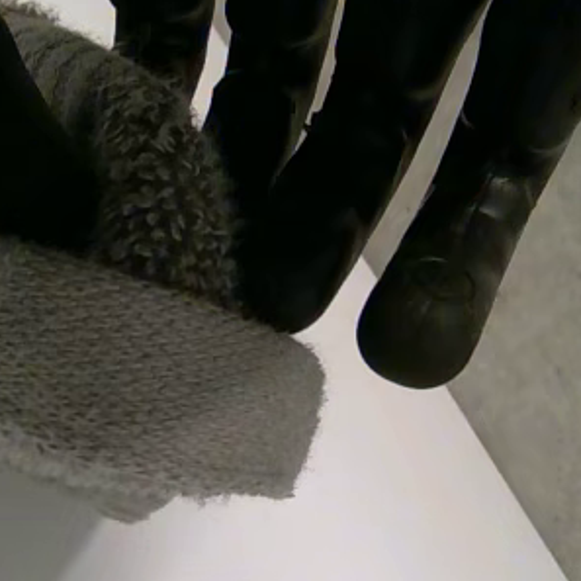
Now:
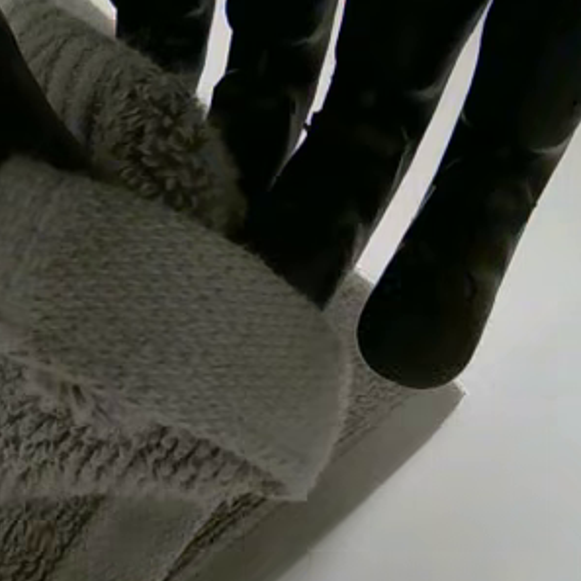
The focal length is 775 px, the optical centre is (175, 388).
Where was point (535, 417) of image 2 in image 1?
out of view
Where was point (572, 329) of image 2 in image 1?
out of view
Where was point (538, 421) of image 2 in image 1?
out of view
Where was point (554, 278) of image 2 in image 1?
out of view
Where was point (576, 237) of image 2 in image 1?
out of view
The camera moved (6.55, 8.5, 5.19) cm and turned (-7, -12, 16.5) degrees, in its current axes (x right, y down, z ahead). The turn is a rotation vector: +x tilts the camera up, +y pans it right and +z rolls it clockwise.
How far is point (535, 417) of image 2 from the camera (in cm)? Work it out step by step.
Match in image 1: out of view, so can't triangulate
Estimated depth ≈ 29.0 cm
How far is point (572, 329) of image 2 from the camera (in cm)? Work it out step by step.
Match in image 1: out of view, so can't triangulate
Estimated depth ≈ 33.5 cm
